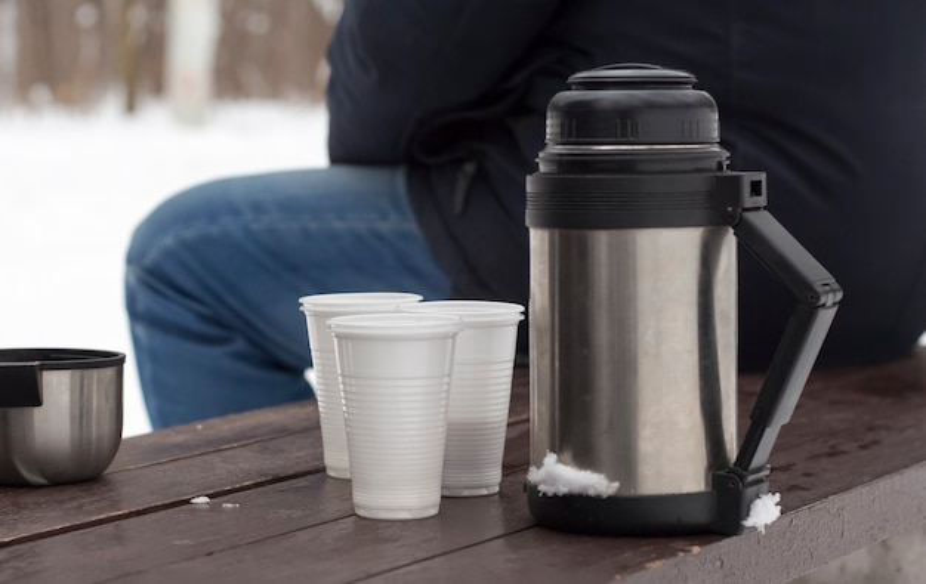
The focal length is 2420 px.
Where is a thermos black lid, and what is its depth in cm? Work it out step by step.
Location: (632, 108)
Edge pixels: (548, 108), (716, 108)
Size in the image = 716 − 548 = 168 px
Physical size ≈ 8.6 cm
Depth = focal length × physical size ÷ size in the image = 2420 × 8.6 ÷ 168 = 123.9 cm
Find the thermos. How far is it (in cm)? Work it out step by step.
Location: (651, 308)
Edge pixels: (638, 64), (669, 530)
Size in the image = √((669 − 638)² + (530 − 64)²) = 467 px
Physical size ≈ 23.9 cm
Depth = focal length × physical size ÷ size in the image = 2420 × 23.9 ÷ 467 = 123.9 cm
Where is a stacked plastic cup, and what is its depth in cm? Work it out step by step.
Location: (395, 408)
Edge pixels: (394, 314), (397, 518)
Size in the image = √((397 − 394)² + (518 − 314)²) = 204 px
Physical size ≈ 10.6 cm
Depth = focal length × physical size ÷ size in the image = 2420 × 10.6 ÷ 204 = 125.7 cm
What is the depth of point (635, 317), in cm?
123.4
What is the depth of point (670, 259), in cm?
123.2
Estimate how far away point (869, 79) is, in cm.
184.0
